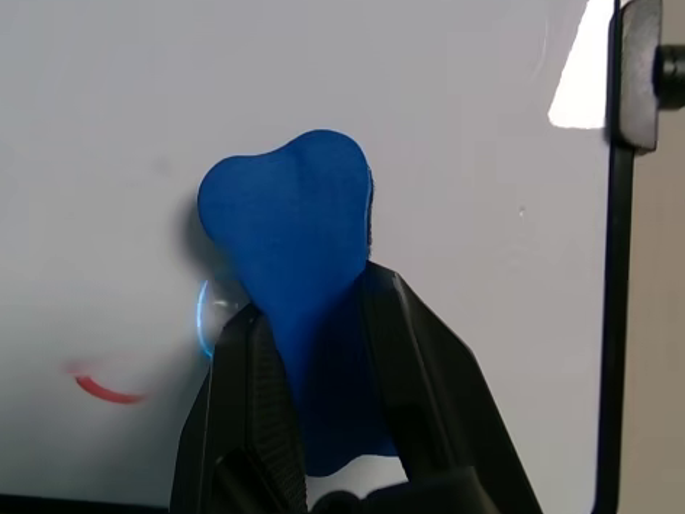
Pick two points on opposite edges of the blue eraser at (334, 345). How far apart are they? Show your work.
Actual span ≈ 7.5 cm
Opposite edges: (271, 151), (370, 453)
Span in the image = √((370 - 271)² + (453 - 151)²) = 318 px
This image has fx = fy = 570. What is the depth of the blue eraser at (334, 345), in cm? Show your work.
Distance = focal length × actual span / span in the image = 570 × 7.5 / 318 = 13.4 cm
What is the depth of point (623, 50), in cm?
16.0
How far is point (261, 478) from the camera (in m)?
0.091
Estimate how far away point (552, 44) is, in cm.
16.0
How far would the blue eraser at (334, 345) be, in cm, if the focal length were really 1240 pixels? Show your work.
Distance = focal length × actual span / span in the image = 1240 × 7.5 / 318 = 29.2 cm
